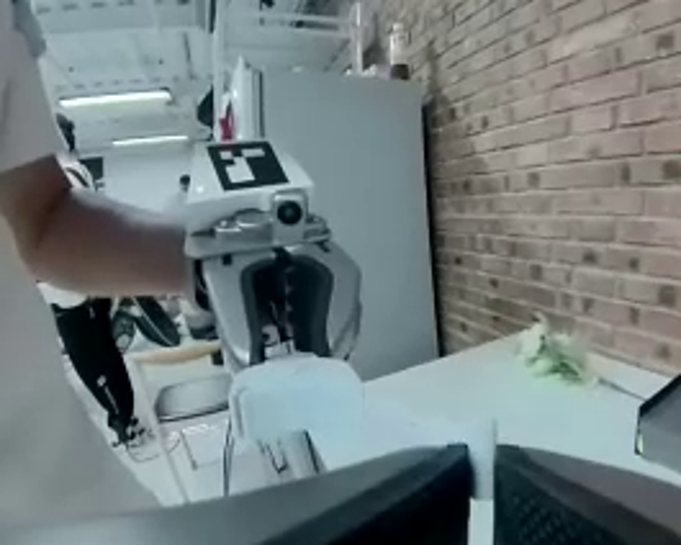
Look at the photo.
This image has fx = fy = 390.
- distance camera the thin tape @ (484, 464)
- ~10.3 cm
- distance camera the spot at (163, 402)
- ~165.1 cm
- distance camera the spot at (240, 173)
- ~30.1 cm
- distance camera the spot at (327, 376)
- ~17.9 cm
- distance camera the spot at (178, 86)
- ~391.4 cm
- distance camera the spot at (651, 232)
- ~55.0 cm
